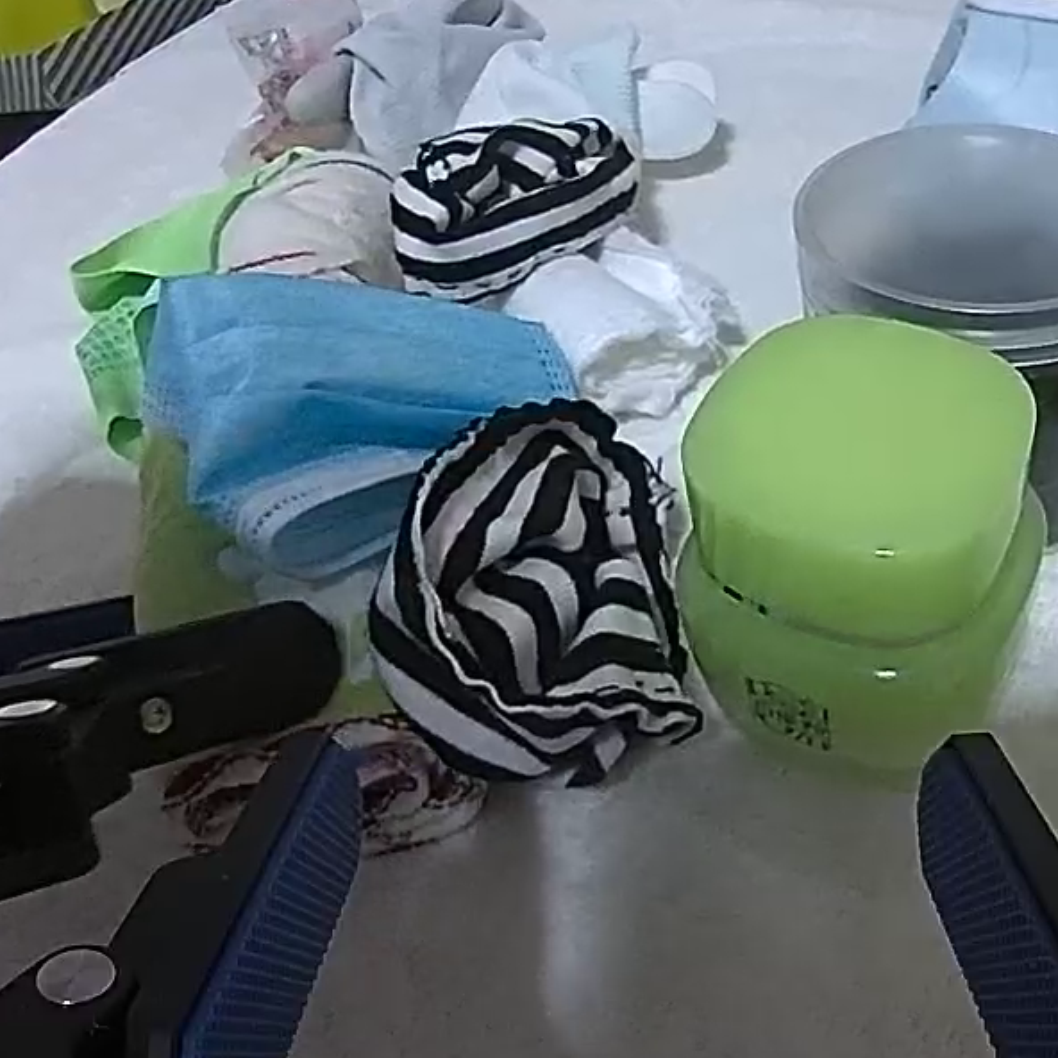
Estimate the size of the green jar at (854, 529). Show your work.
Physical size ≈ 6.7 cm
Edge pixels: (799, 750), (905, 326)
Size in the image = √((905 − 799)² + (750 − 326)²) = 437 px
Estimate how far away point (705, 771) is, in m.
0.180
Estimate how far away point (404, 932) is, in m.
0.165
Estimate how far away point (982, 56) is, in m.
0.225
